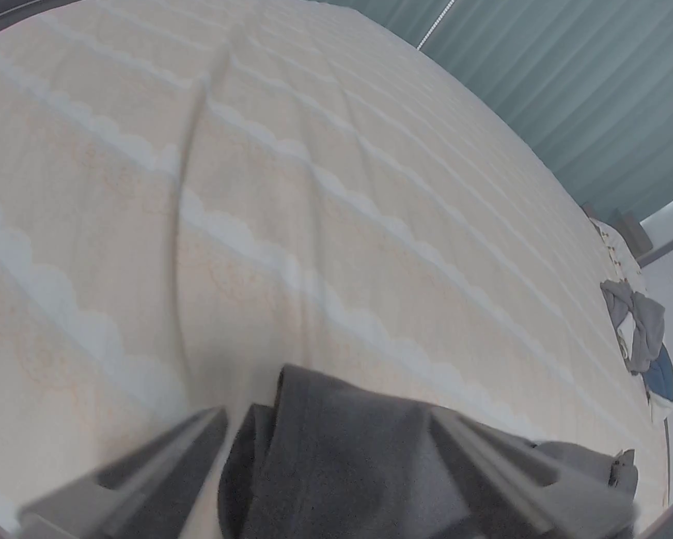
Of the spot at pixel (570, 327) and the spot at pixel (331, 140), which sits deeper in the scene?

The spot at pixel (570, 327).

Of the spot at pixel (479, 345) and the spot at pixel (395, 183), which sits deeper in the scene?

The spot at pixel (395, 183).

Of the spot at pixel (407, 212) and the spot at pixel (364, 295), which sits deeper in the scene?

The spot at pixel (407, 212).

